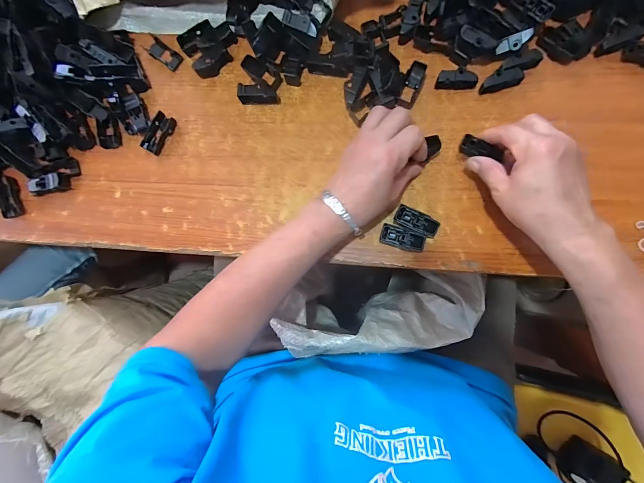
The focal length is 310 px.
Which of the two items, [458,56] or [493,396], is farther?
[493,396]

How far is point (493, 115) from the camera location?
0.370 meters

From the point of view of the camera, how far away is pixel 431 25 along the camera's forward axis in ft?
1.257

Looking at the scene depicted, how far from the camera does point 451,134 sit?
0.374 meters

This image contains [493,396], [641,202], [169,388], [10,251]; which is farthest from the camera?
[10,251]

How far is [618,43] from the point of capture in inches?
13.64

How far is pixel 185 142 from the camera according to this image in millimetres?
411

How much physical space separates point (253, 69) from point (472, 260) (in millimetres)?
359

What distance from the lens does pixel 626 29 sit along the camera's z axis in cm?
34.7

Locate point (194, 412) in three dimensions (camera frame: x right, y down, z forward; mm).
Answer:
(-94, 127, 229)

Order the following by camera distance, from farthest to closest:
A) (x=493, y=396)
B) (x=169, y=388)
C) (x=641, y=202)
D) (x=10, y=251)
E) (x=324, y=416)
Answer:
(x=10, y=251) > (x=493, y=396) > (x=641, y=202) > (x=324, y=416) > (x=169, y=388)

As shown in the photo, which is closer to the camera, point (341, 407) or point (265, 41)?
point (341, 407)

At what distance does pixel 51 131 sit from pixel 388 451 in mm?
531

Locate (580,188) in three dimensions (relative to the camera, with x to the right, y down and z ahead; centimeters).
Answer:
(22.2, -4.6, 26.5)

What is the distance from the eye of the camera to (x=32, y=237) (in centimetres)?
41.6

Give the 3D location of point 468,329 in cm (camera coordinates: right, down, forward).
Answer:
(19.0, 11.4, 40.1)

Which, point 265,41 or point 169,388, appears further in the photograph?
point 265,41

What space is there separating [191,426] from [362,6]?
19.83 inches

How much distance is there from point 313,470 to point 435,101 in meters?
0.398

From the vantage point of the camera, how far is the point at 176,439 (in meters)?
0.203

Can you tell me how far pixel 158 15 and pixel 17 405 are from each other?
22.19 inches

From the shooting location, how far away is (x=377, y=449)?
0.246 meters

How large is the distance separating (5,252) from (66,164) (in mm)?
355
